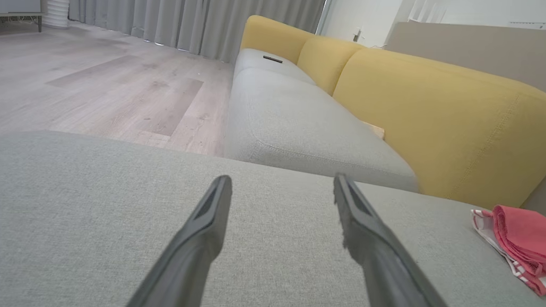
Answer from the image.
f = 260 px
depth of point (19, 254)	20.2 centimeters
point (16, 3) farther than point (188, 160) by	150.7 centimeters
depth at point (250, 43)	279.6 centimeters
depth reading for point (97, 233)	24.0 centimeters
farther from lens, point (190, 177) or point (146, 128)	point (146, 128)
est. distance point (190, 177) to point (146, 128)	103.2 centimeters
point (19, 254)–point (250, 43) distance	288.1 centimeters
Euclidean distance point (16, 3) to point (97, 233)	273.8 centimeters
